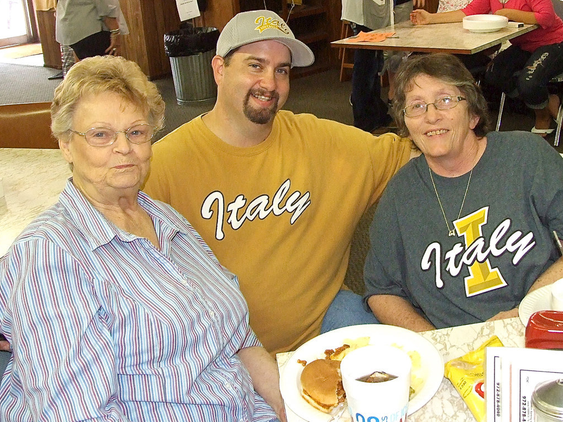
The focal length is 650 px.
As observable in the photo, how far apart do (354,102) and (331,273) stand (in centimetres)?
340

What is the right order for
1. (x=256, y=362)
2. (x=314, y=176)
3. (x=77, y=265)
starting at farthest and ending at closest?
(x=314, y=176)
(x=256, y=362)
(x=77, y=265)

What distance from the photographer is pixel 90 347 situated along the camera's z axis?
1225mm

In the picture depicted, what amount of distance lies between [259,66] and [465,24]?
2.70 m

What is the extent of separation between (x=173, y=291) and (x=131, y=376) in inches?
7.4

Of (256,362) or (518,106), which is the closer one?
(256,362)

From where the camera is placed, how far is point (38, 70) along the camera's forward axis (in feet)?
29.7

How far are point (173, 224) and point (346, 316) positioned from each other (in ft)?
2.10

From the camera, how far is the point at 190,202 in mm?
1837

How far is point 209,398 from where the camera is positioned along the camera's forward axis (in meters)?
1.38

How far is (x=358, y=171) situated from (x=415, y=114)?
0.98 ft

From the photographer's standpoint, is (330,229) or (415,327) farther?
(330,229)

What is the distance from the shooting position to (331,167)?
1.95 meters

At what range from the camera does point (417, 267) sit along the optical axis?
1.69 m

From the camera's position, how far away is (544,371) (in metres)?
0.88

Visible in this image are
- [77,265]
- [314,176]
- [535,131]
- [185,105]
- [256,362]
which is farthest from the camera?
[185,105]

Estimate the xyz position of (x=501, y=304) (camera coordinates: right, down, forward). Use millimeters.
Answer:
(555, 235, 1634)

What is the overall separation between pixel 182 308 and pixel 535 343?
0.70 metres

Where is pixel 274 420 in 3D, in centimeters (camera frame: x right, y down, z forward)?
(-2, 49, 153)

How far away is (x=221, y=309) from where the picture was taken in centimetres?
146

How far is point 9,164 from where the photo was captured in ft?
8.22

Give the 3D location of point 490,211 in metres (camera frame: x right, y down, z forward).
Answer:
(0.52, 0.00, 1.62)

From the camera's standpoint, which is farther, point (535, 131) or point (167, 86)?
point (167, 86)
